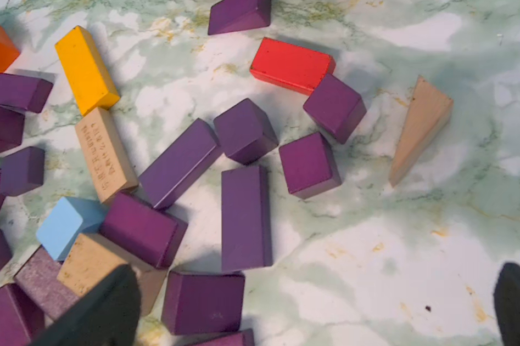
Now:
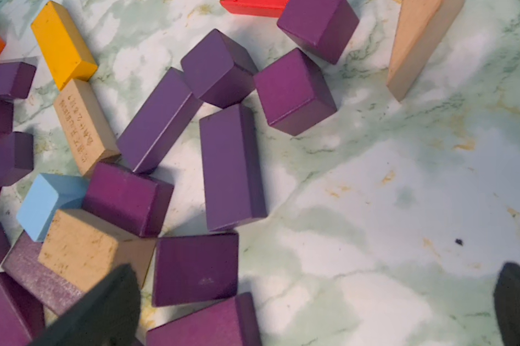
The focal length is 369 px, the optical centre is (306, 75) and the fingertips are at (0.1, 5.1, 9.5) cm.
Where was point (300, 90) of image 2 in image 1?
[319, 168]
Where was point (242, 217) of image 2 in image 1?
[255, 265]
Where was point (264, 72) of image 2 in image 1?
[288, 146]
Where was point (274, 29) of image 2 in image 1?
[293, 101]
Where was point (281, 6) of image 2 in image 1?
[304, 88]
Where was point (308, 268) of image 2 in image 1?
[305, 314]
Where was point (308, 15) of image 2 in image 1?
[330, 106]
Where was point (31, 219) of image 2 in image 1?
[51, 237]
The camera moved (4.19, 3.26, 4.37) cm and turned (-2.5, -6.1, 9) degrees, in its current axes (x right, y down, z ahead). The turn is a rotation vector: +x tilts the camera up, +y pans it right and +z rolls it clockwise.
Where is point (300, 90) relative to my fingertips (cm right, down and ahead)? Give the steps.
Match in image 1: (319, 168)
Lens distortion: small
Corrected for the turn = (319, 168) rotated by (2.5, 6.1, -9) degrees = (371, 146)
Shift in x = 371 - 300 = 71 px
Pixels from centre = 371 - 306 = 65 px
Depth = (focal length × move right - pixels from centre × move ahead) / shift = (369 × 4.19 - 65 × 4.37) / 71 = (1546.11 - 284.05) / 71 = 1262.06 / 71 = 17.8 cm
Right of the camera = (x - centre x) × depth / focal length = (300 - 306) × 17.8 / 369 = -0.3 cm
Down from the camera = (y - centre y) × depth / focal length = (90 - 75) × 17.8 / 369 = 0.7 cm
From the fingertips = (right, down, depth) - fingertips = (-0.3, 0.7, 17.8) - (0.1, 5.1, 9.5) = (-0.4, -4.4, 8.3) cm
Between the fingers? no
